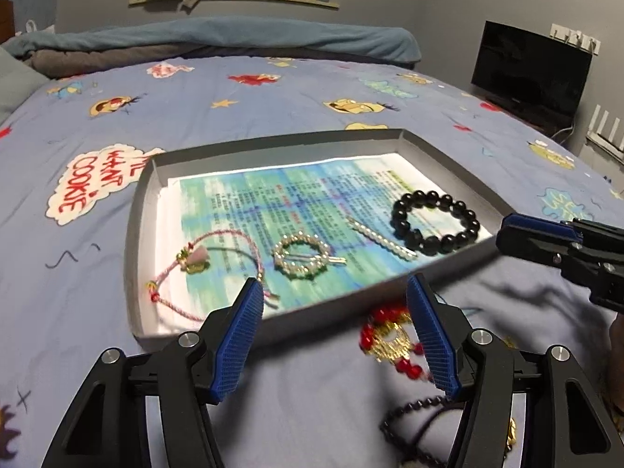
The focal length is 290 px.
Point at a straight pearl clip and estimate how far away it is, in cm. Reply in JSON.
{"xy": [381, 238], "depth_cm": 22.5}
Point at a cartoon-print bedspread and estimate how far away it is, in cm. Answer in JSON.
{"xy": [289, 98], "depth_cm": 51.6}
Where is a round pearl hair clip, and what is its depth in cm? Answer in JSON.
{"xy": [301, 255], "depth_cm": 20.4}
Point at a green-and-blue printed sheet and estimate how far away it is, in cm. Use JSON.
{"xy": [289, 192], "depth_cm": 26.5}
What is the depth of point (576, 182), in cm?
42.0
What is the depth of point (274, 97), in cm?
51.5
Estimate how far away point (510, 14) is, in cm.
127.2
